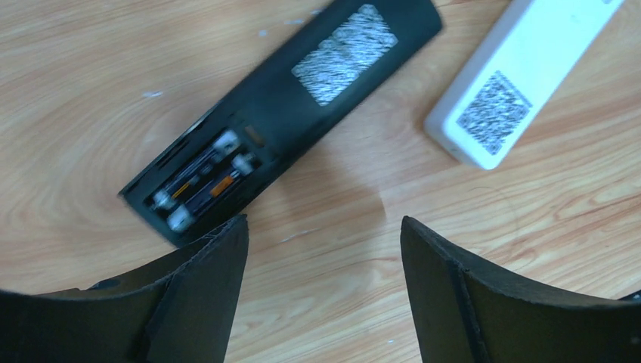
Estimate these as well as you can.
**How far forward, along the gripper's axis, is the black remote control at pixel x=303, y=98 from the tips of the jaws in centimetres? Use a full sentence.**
Only counting the approach direction, the black remote control at pixel x=303, y=98 is forward of the fingertip plane by 3 cm.

